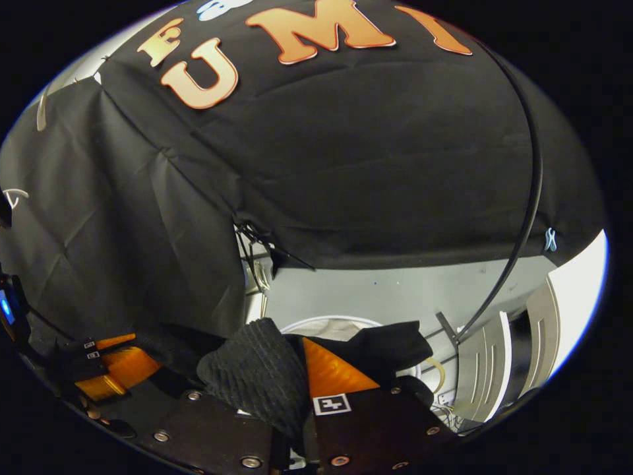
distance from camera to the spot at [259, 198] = 0.879 meters
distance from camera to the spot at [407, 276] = 1.038 meters
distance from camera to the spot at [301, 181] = 0.770 meters
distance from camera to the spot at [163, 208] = 0.753 meters
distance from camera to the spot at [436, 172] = 0.609 meters
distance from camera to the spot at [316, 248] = 1.088 meters
